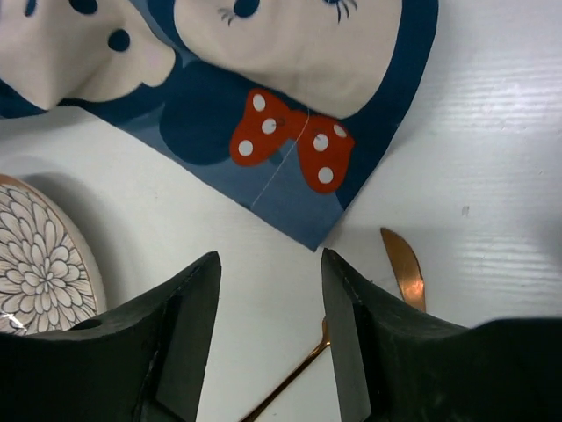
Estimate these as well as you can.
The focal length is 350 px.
How long is a straight line from the fingertips to the fabric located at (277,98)? Answer in a sentence.
From the end effector fingertips to the fabric it is 4.2 inches.
Tell me how far the end effector's fingertips are from the red polka-dot bow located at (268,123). Answer in a sentence.
The red polka-dot bow sits 3.9 inches from the gripper's fingertips.
